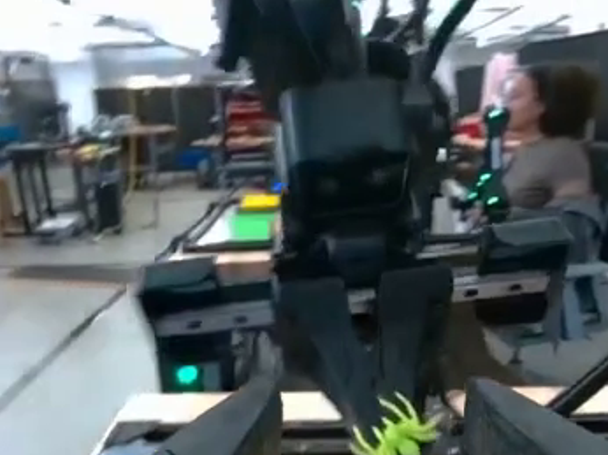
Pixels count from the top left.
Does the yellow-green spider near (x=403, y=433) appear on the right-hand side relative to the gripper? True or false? True.
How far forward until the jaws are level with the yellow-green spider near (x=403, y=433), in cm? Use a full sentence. The gripper's remaining advance to be level with the yellow-green spider near (x=403, y=433) is 7.8 cm.
